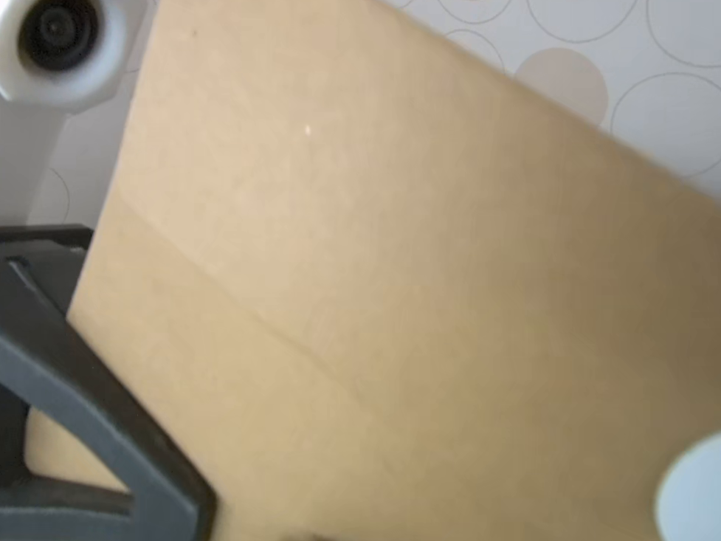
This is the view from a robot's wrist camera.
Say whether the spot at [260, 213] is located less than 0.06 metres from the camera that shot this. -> No.
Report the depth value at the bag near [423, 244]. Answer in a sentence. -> The camera depth at the bag near [423, 244] is 0.075 metres.
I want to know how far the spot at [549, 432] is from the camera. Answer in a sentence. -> The spot at [549, 432] sits 0.077 metres from the camera.
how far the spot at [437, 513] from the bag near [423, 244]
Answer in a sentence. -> Between the spot at [437, 513] and the bag near [423, 244], the distance is 0.044 metres.
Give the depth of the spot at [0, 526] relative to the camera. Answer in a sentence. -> The distance between the lens and the spot at [0, 526] is 0.103 metres.
